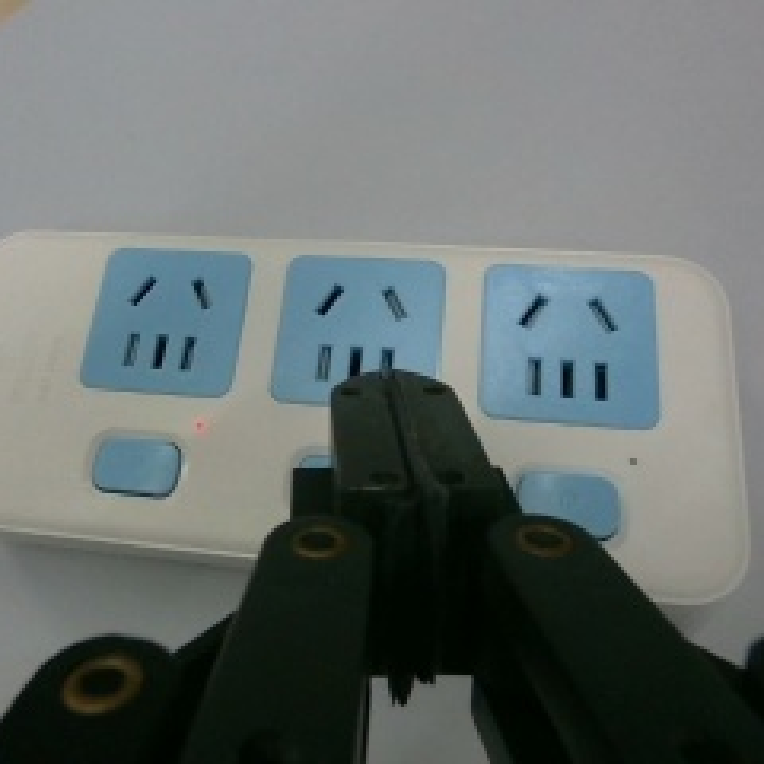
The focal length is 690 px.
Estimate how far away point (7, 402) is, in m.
0.149
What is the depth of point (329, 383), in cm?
14.2
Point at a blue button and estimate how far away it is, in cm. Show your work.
Position in the image: (135, 469)
Endpoints: (93, 466), (179, 466)
Span in pixels = 179 - 93 = 86 px
Physical span ≈ 1.8 cm
Depth = focal length * physical span / span in pixels = 690 * 1.8 / 86 = 14.4 cm
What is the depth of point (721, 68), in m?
0.197
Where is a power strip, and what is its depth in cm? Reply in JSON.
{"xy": [154, 351], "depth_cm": 14.9}
